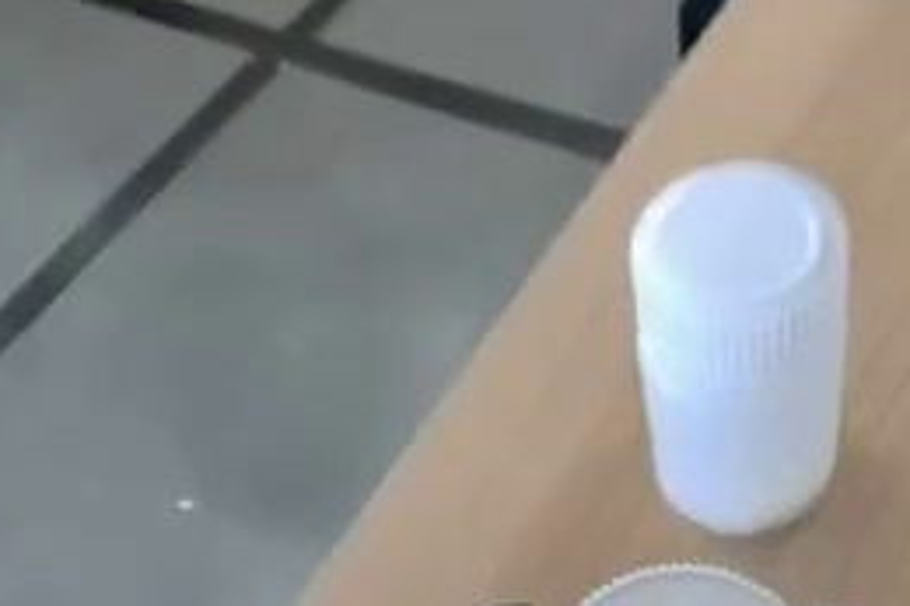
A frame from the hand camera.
Prompt: I'm about to grab the white bottle at x=743, y=232. How wide is it?
Response: Approx. 3.1 cm

Prompt: Tell me the distance from the camera to the white bottle at x=743, y=232.
Response: Approx. 16.4 cm

